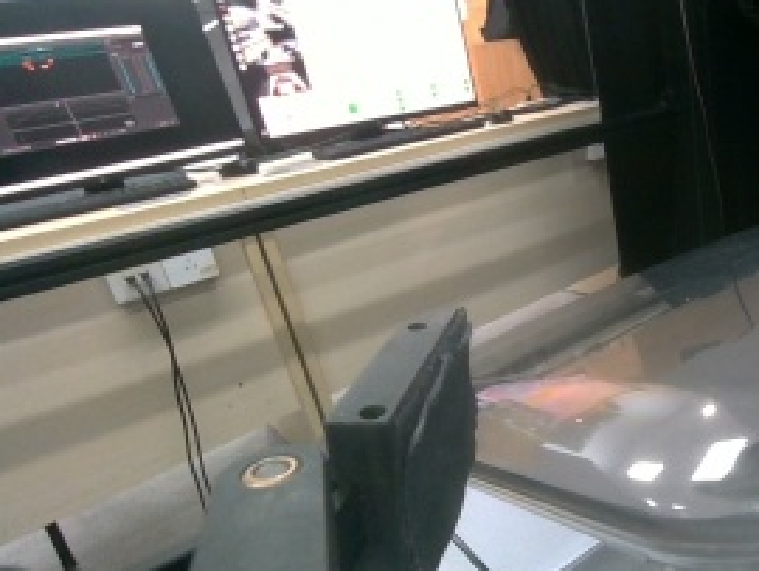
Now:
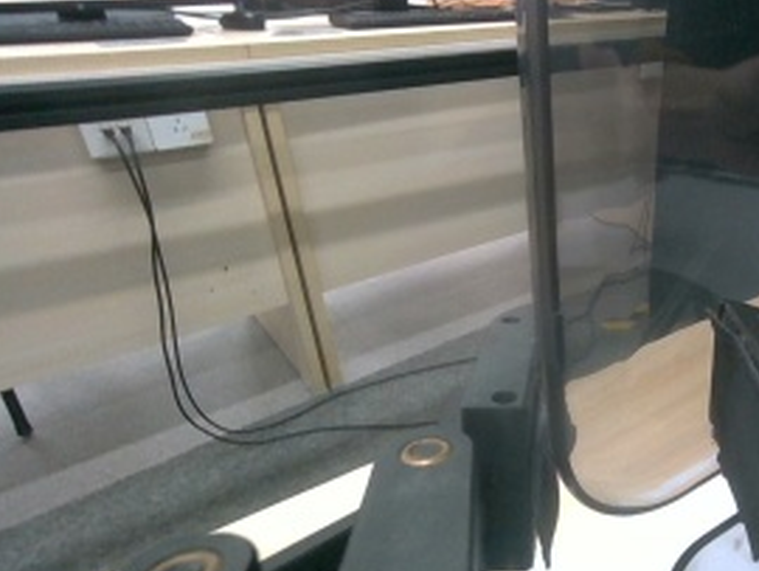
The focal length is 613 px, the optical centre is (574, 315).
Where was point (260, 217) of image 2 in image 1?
[267, 334]
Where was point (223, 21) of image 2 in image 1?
[222, 171]
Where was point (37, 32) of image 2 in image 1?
[68, 206]
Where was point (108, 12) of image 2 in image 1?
[126, 180]
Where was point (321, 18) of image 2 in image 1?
[306, 154]
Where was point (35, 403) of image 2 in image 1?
[78, 537]
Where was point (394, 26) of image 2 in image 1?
[368, 151]
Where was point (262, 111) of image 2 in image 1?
[260, 240]
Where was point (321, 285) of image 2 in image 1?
[329, 387]
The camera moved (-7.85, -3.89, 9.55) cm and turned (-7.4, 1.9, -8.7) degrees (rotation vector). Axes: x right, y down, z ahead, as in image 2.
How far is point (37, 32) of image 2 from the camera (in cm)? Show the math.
Match in image 1: (68, 206)
Lens distortion: small
Corrected for the turn = (68, 206) rotated by (7.4, -1.9, 8.7) degrees = (41, 34)
Shift in x = 41 - 37 = 4 px, too small to triangulate
Estimated depth ~ 104.3 cm
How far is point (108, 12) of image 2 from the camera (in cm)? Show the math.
Match in image 1: (126, 180)
Lens distortion: small
Corrected for the turn = (126, 180) rotated by (7.4, -1.9, 8.7) degrees = (106, 16)
Shift in y = 16 - 12 = 4 px, too small to triangulate
Estimated depth ~ 117.7 cm
